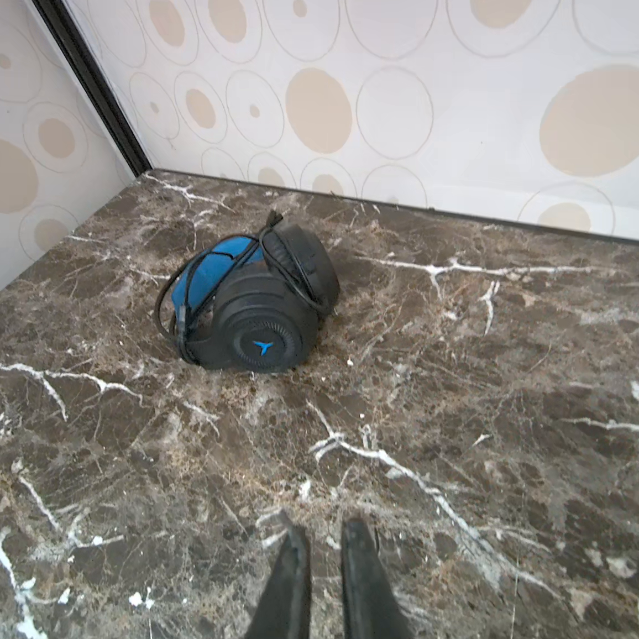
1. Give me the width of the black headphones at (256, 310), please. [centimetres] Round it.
17 centimetres
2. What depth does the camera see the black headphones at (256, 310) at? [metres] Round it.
0.32 metres
